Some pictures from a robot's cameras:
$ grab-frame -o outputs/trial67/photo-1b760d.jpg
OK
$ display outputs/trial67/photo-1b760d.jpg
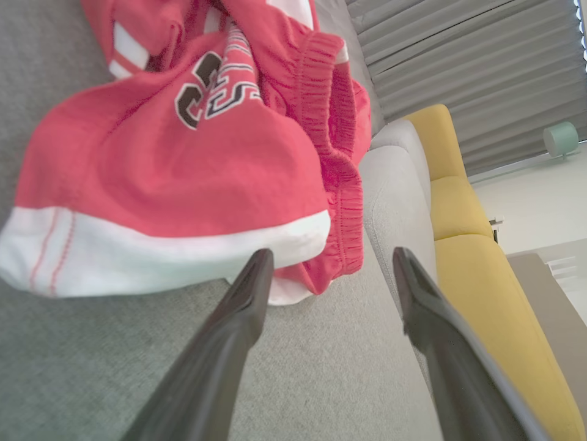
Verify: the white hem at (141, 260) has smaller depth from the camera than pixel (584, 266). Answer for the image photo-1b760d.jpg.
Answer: yes
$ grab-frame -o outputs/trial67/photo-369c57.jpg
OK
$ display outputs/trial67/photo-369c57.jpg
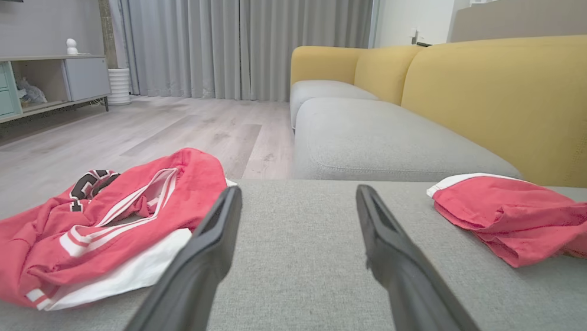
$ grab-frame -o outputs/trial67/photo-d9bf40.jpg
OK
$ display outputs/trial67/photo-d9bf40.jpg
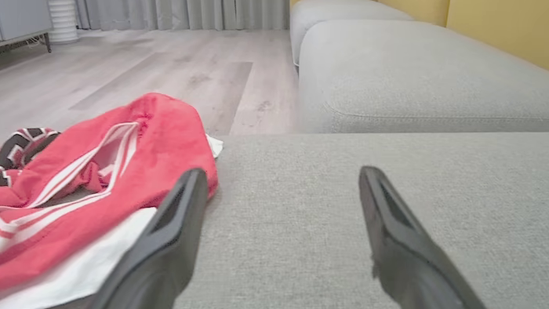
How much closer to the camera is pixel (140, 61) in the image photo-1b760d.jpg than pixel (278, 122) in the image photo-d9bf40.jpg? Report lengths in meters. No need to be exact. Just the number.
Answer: 1.40
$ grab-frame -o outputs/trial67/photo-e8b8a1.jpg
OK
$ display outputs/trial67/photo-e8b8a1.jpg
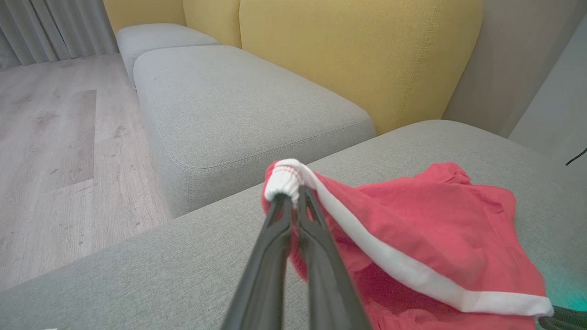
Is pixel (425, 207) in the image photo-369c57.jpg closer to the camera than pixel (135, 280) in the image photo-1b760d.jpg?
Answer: no
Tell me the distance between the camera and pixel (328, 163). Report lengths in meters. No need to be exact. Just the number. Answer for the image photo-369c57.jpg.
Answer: 0.69
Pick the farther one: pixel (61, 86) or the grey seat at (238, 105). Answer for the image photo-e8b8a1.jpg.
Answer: pixel (61, 86)
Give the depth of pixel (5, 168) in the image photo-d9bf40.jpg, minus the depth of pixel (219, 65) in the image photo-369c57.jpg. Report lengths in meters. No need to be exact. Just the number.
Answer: -3.27
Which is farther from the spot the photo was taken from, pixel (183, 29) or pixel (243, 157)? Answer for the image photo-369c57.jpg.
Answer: pixel (183, 29)
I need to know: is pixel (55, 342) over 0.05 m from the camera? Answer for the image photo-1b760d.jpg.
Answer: yes
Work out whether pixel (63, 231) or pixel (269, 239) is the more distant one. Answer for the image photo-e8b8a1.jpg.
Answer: pixel (63, 231)
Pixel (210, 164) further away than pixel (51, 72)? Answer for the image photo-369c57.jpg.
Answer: no
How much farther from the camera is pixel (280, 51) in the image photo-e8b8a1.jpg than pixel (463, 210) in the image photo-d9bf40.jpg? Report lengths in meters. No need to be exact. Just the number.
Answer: 0.73
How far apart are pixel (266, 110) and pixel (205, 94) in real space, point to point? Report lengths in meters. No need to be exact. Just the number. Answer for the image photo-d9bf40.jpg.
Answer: 0.36
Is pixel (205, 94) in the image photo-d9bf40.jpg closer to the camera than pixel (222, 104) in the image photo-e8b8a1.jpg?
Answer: no
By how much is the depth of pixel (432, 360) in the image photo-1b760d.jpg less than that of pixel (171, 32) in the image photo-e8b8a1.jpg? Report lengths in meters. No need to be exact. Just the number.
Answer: 1.44
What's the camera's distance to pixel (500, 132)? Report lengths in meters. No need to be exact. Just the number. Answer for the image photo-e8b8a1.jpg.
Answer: 0.71
